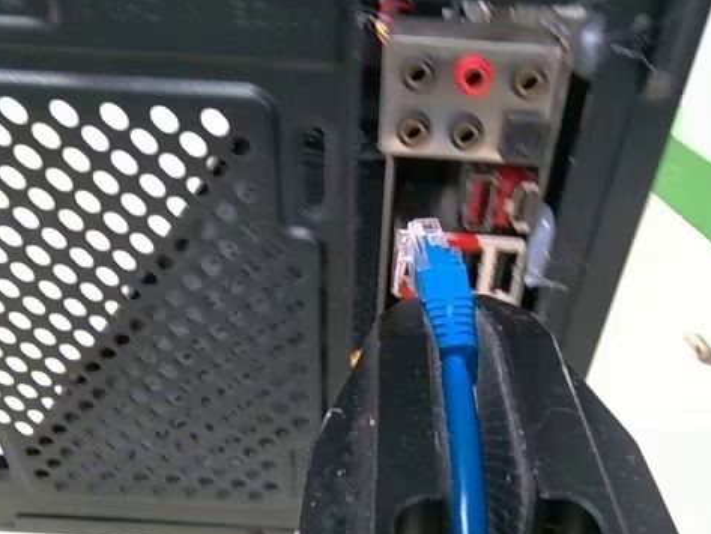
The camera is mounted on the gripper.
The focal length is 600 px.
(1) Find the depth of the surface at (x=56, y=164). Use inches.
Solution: 5.1 inches
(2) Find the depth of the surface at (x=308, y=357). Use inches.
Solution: 6.3 inches
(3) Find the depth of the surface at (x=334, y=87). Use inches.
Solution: 4.7 inches
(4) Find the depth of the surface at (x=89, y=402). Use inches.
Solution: 6.8 inches
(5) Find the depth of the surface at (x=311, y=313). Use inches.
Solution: 6.0 inches
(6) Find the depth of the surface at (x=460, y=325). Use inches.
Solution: 3.3 inches
